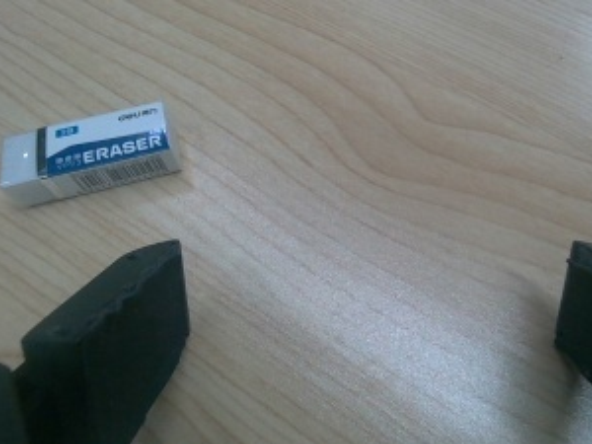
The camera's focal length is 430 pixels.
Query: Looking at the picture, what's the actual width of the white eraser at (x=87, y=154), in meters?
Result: about 0.019 m
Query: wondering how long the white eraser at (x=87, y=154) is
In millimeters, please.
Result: about 44 mm
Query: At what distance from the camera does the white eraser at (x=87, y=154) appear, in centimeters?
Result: about 11.1 cm
